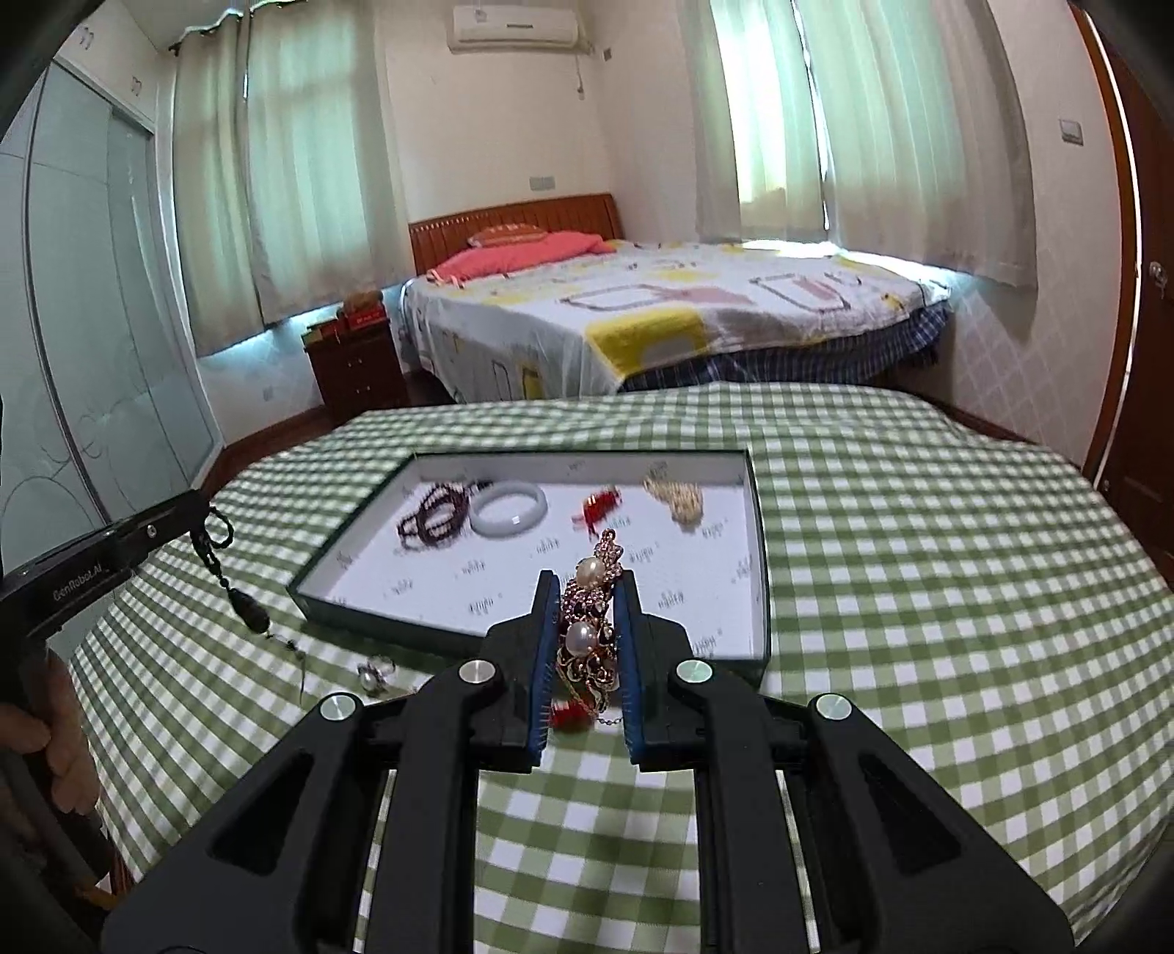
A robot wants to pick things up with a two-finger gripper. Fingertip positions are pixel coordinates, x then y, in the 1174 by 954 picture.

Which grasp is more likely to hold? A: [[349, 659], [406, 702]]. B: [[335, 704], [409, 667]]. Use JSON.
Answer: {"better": "A", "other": "blocked"}

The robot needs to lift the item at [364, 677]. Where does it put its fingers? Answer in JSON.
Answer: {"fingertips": [[349, 668], [403, 696]]}

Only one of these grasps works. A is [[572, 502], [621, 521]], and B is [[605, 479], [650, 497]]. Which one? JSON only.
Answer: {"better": "A", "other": "misses"}

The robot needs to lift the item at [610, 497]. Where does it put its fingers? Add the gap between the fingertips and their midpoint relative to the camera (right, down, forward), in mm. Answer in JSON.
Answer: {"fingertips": [[579, 502], [619, 515]], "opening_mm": 41, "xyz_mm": [9, 30, 377]}

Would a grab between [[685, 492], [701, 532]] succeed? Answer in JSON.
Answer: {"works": true}

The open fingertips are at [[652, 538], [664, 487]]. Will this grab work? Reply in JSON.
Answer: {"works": false, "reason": "slips"}

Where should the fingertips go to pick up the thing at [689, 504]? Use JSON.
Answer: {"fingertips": [[655, 512], [718, 509]]}

